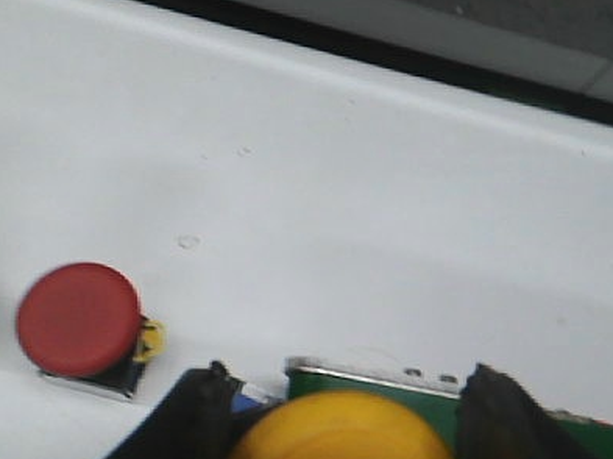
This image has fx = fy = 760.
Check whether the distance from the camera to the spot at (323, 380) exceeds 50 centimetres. No
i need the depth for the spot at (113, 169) 35 centimetres
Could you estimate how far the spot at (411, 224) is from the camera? 37 centimetres
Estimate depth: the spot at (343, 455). 11 centimetres
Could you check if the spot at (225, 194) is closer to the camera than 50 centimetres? Yes
